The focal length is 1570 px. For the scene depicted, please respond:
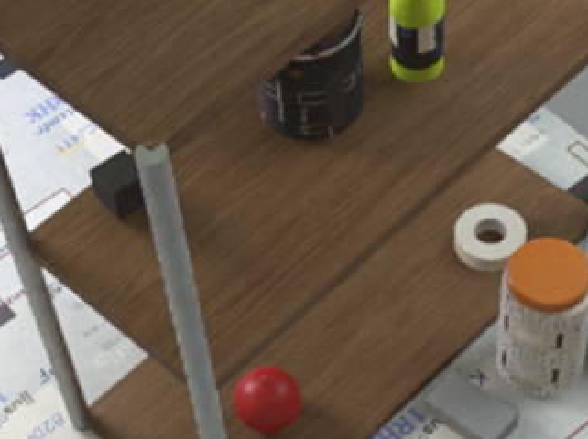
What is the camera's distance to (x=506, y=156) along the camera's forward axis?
5.264ft

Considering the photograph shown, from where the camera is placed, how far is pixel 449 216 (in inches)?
61.45

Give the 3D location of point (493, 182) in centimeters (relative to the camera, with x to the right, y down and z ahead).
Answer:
(20.0, -3.7, 158.5)

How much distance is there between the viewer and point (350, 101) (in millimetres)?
1261

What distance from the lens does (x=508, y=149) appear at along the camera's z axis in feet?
5.35

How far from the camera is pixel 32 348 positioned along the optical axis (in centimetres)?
151.5

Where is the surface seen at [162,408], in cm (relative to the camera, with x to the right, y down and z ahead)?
(-12.2, 17.6, 144.3)

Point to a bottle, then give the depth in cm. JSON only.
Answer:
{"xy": [416, 24], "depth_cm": 126.2}

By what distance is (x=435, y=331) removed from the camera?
1476mm

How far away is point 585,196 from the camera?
1.58 m

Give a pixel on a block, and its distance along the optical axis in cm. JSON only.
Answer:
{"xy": [471, 412], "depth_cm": 141.0}

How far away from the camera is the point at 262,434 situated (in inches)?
55.85
